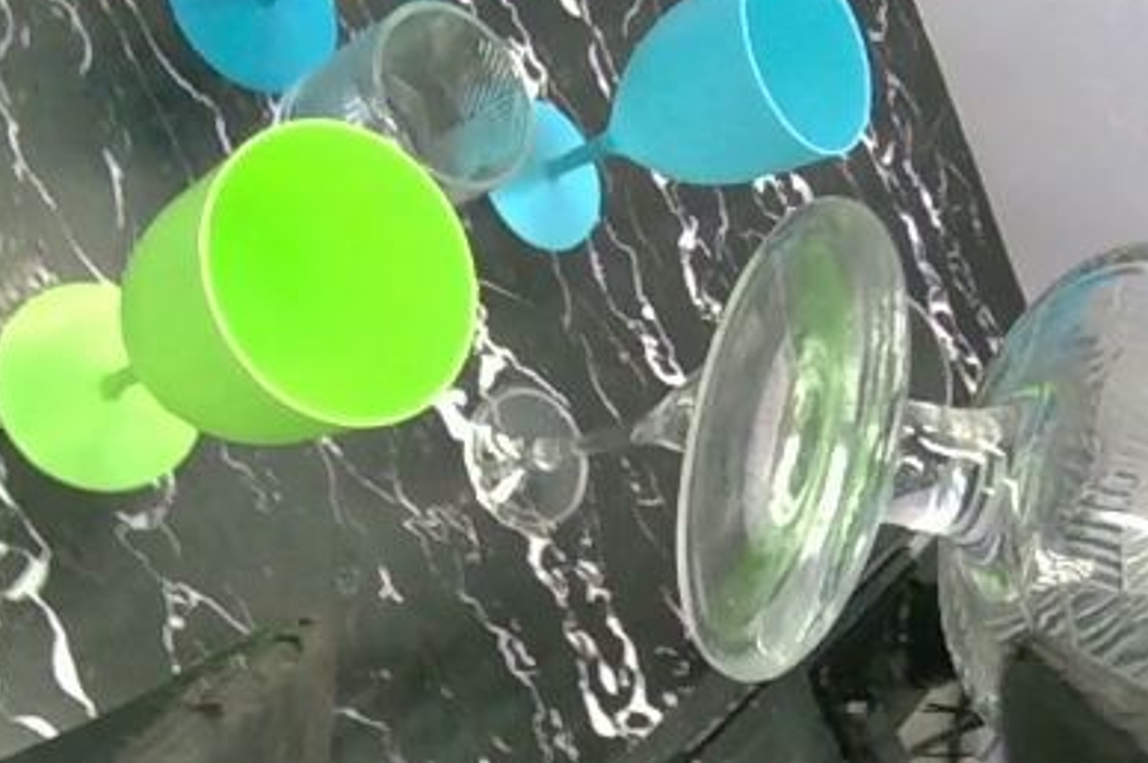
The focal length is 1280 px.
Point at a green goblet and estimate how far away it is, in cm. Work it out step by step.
Pixel: (235, 350)
Edge pixels: (157, 219), (315, 436)
Apparent span = sqrt((315 - 157)^2 + (436 - 219)^2) = 268 px
Actual span: about 6.9 cm
Depth = focal length * actual span / apparent span = 1280 * 6.9 / 268 = 33.0 cm
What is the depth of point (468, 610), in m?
0.56
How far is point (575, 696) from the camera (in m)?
0.59
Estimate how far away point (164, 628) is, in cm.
45.9
